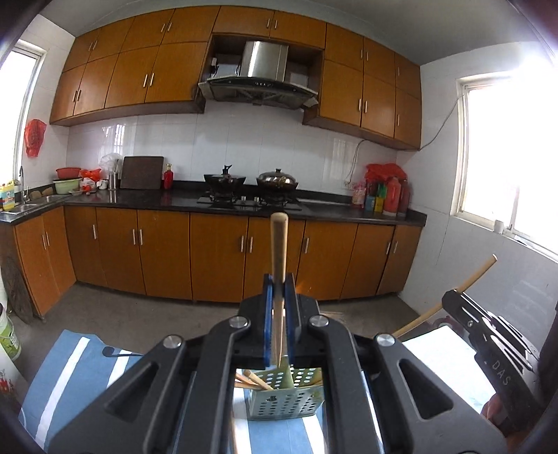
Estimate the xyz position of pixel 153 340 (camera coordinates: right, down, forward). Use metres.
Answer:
(-0.782, 0.706, 1.046)

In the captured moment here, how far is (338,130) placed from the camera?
5.804ft

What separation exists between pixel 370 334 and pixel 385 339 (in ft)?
5.35

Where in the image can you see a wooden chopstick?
(279,252)

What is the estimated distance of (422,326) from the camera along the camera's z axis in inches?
54.93

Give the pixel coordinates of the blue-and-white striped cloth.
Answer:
[63, 376]

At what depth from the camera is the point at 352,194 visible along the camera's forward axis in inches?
80.60

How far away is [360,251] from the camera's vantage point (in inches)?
62.26

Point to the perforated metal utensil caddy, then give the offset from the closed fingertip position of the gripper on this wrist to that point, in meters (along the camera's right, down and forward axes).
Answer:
[287, 394], offset (0.014, 0.206, 0.110)

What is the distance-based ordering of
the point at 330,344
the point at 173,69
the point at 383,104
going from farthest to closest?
1. the point at 383,104
2. the point at 173,69
3. the point at 330,344

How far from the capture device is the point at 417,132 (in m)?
1.60

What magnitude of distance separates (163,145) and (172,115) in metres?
0.29

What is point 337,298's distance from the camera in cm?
168.7

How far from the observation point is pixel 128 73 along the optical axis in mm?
1026

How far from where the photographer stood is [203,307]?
1.47m

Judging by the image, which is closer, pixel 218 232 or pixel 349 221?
pixel 218 232

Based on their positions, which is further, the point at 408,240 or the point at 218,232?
the point at 408,240

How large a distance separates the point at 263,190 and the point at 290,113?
31.22 inches

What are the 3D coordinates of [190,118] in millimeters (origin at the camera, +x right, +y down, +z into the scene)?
(-763, -951, 1588)

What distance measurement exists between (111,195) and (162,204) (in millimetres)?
583
